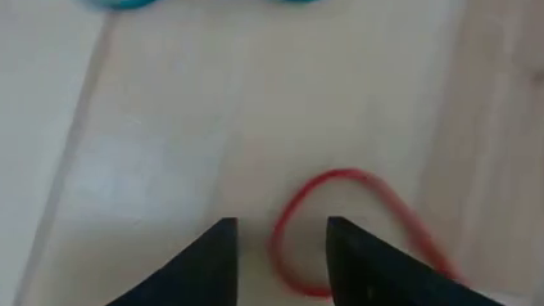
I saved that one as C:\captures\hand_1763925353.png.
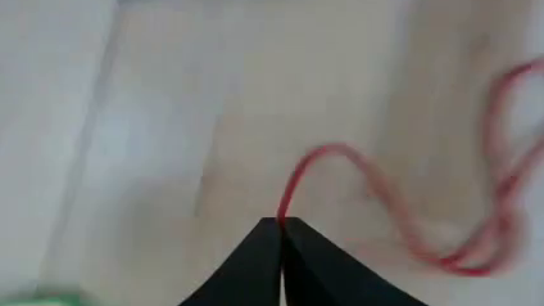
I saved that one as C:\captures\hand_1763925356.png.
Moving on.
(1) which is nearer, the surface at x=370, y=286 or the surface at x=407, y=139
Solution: the surface at x=370, y=286
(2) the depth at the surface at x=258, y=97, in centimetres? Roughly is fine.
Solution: about 14 cm
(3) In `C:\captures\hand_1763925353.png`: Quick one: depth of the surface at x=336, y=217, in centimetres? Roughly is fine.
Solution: about 10 cm
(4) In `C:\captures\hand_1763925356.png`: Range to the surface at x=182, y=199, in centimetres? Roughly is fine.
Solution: about 14 cm
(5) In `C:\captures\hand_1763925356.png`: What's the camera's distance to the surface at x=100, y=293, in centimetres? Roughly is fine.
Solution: about 14 cm
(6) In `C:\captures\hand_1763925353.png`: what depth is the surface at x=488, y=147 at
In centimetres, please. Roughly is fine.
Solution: about 11 cm
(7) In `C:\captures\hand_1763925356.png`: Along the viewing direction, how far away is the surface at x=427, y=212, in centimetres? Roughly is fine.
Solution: about 14 cm
